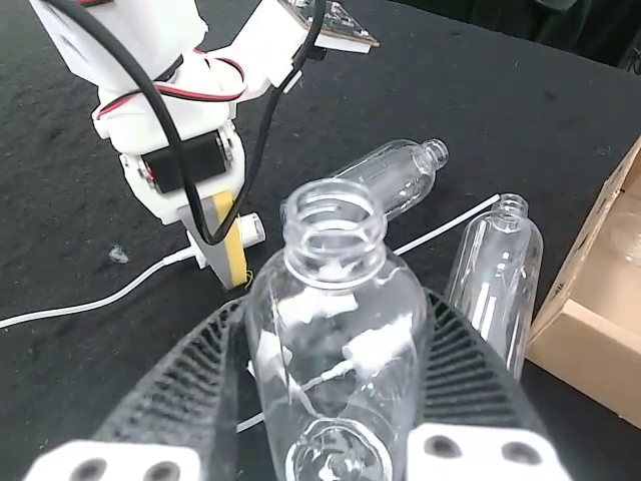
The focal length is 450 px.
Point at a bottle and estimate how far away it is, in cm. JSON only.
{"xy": [339, 313], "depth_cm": 10.5}
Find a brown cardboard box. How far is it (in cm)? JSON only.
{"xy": [586, 328], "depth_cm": 19.5}
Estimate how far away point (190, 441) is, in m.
0.085
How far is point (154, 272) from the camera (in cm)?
26.6
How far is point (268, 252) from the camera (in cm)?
27.2
